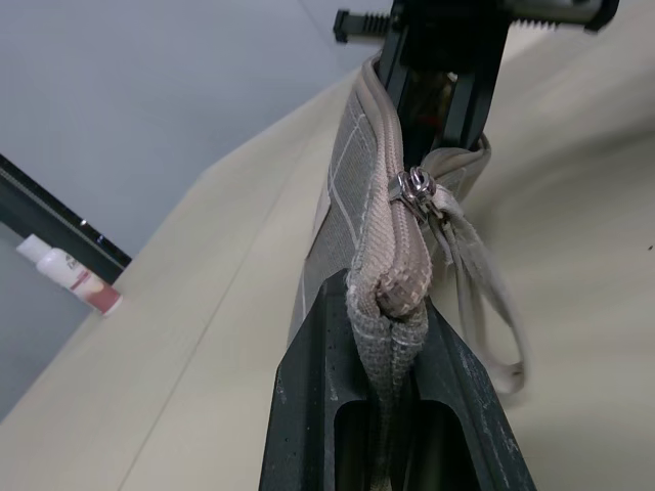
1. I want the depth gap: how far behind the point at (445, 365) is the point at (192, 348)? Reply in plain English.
The point at (192, 348) is farther by 24.5 cm.
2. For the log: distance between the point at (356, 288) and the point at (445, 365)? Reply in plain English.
Close to 1.8 cm.
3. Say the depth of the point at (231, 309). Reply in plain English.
The camera is 31.6 cm from the point at (231, 309).
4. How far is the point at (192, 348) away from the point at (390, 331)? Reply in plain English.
Close to 27.7 cm.
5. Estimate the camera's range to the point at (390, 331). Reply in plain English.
The camera is 6.3 cm from the point at (390, 331).
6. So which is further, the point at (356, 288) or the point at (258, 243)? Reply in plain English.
That would be the point at (258, 243).
